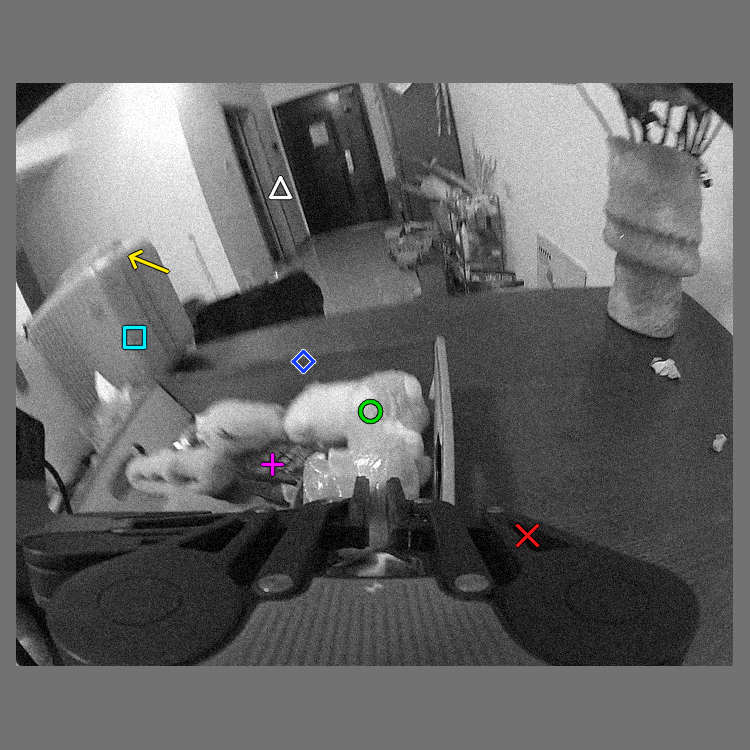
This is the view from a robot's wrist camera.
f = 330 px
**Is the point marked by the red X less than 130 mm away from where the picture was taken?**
Yes.

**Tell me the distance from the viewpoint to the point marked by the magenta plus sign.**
241 mm.

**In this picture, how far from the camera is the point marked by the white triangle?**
3277 mm.

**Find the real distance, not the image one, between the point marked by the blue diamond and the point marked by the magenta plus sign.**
95 mm.

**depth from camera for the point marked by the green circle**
233 mm.

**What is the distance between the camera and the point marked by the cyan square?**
370 mm.

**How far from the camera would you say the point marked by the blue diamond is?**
285 mm.

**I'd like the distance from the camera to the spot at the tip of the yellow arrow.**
350 mm.

